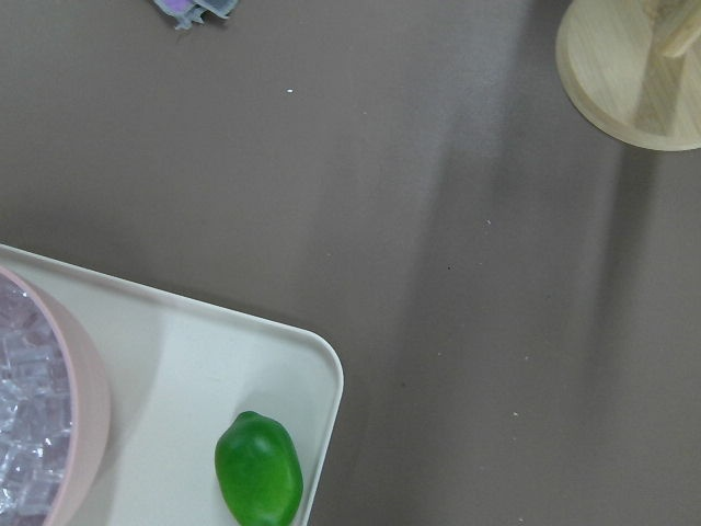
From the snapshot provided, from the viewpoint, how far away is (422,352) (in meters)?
0.345

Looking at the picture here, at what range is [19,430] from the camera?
29.2cm

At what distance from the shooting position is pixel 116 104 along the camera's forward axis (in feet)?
1.330

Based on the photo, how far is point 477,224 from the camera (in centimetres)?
36.0

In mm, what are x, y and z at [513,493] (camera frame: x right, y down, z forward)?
(103, 148, 323)

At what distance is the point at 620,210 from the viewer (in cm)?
35.2

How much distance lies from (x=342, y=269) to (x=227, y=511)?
0.179m

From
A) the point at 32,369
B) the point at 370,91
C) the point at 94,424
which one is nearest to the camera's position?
the point at 94,424

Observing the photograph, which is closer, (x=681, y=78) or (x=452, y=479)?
(x=452, y=479)

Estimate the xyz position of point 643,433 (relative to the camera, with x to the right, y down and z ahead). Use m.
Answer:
(0.187, 0.110, 0.323)

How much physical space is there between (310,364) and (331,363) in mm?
15

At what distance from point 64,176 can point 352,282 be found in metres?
0.243

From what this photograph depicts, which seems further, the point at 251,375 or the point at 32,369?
the point at 251,375

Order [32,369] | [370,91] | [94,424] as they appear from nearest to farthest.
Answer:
[94,424] → [32,369] → [370,91]

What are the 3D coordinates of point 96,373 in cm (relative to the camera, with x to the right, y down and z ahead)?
(-14.8, 6.5, 29.4)

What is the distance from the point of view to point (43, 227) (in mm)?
389

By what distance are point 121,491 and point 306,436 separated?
0.132 meters

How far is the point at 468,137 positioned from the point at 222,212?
0.190 m

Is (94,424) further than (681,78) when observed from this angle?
No

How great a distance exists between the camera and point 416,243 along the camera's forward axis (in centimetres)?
36.1

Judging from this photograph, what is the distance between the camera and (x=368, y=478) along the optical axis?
33.2 centimetres

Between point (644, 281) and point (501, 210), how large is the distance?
0.346ft

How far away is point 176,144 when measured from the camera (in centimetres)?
39.4
